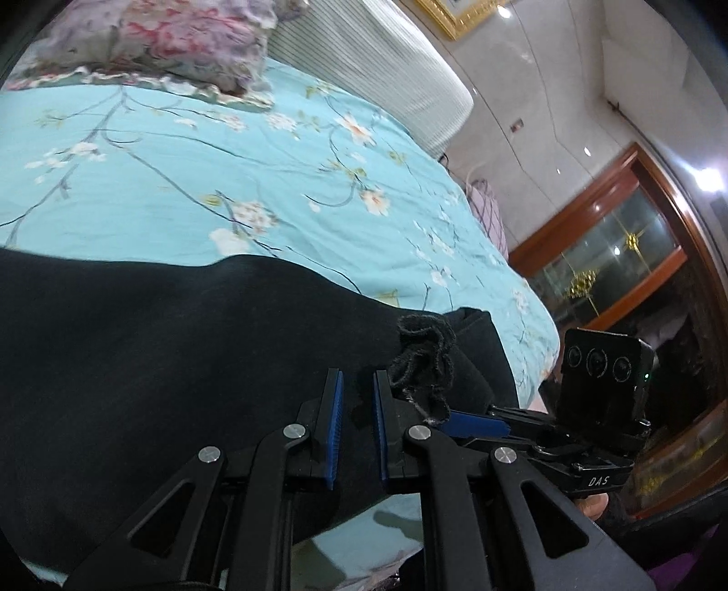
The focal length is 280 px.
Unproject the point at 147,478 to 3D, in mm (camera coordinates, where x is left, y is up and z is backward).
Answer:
(89, -73, -75)

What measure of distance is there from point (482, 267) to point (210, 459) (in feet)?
1.827

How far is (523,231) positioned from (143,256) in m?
2.166

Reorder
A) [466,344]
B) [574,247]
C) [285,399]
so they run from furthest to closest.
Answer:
[574,247] > [466,344] > [285,399]

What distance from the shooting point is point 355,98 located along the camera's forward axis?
0.515m

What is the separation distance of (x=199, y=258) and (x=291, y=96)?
16.47 inches

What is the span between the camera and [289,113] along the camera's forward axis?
14.77 inches

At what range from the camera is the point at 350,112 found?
0.513m

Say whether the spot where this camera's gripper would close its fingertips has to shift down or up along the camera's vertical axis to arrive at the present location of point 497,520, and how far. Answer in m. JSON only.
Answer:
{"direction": "down", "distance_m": 0.019}

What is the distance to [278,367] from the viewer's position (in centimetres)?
14.5

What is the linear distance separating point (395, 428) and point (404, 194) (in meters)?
0.446

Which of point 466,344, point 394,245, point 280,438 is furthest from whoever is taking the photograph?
point 394,245

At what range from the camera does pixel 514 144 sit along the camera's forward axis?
1.306 m

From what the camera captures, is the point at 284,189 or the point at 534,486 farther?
the point at 284,189

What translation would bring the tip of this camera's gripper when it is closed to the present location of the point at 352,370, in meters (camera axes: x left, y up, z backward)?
(0.003, -0.006, -0.045)

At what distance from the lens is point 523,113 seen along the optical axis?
1.085 m

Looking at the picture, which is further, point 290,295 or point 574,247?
point 574,247

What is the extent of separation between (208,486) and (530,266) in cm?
227.6

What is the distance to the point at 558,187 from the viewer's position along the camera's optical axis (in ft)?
4.887

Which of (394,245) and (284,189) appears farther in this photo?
(394,245)

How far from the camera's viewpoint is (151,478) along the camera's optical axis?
7.7 cm

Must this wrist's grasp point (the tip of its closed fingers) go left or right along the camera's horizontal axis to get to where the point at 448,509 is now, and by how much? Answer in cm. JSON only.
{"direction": "right", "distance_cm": 2.0}

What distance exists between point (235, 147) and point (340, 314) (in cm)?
23.0

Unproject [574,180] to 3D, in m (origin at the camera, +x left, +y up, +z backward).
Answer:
(-1.531, 0.888, -1.405)

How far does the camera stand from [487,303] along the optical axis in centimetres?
42.1

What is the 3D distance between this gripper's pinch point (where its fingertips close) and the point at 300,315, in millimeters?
59

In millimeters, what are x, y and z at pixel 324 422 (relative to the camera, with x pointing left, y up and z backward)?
(11, -38, -85)
